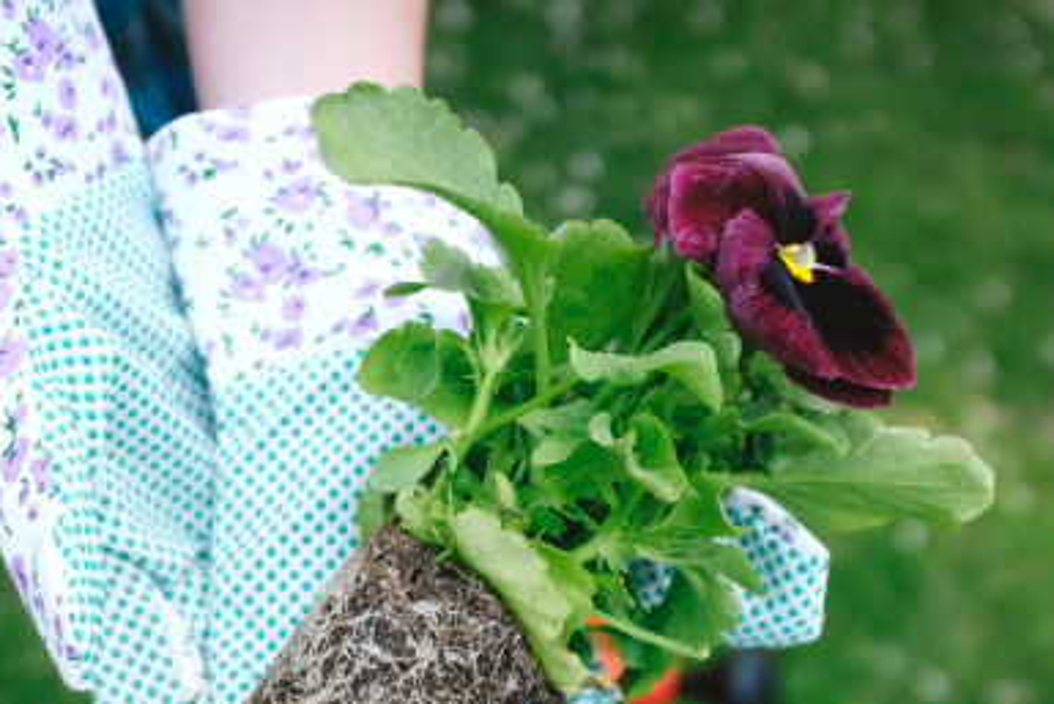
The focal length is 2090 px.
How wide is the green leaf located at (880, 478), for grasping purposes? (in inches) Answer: About 1.0 inches.
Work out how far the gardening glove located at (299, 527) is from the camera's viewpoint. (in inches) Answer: About 21.3 inches.
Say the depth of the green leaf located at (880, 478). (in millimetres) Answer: About 495 millimetres.
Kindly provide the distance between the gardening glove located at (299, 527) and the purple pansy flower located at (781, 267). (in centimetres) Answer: About 14.5 centimetres.
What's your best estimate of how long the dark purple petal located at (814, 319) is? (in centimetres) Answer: About 5.3 centimetres.
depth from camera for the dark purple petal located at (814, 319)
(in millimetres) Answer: About 474 millimetres.
